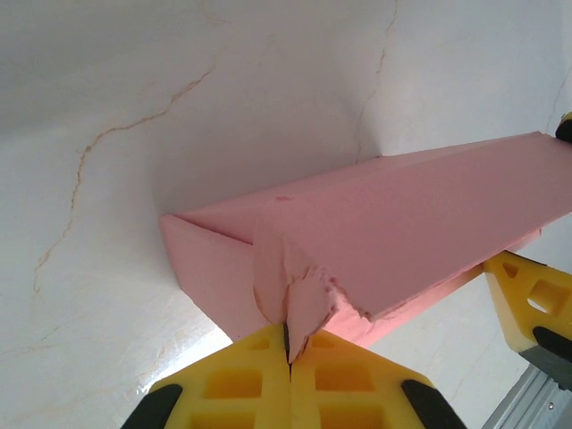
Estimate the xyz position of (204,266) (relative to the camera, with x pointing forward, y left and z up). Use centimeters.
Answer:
(12.9, 3.0, -1.9)

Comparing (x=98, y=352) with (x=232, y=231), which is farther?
(x=98, y=352)

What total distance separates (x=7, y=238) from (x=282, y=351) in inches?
5.07

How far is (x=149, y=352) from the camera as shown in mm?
175

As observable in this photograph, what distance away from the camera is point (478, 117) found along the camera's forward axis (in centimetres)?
30.2

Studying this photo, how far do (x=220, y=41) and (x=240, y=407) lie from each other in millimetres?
168

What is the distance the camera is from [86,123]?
5.83 inches

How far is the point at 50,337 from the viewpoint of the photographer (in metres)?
0.151

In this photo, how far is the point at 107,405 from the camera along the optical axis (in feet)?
0.549

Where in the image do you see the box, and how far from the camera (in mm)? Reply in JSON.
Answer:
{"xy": [402, 223], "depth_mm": 83}

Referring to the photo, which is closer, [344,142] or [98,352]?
[98,352]

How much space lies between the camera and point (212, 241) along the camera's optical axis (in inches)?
4.44

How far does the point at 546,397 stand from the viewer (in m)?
0.469

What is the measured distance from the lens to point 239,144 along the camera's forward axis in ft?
0.613

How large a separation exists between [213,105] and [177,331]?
117mm

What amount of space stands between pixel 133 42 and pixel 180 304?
126mm

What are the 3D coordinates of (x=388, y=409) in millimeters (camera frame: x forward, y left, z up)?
(56, -16, -31)
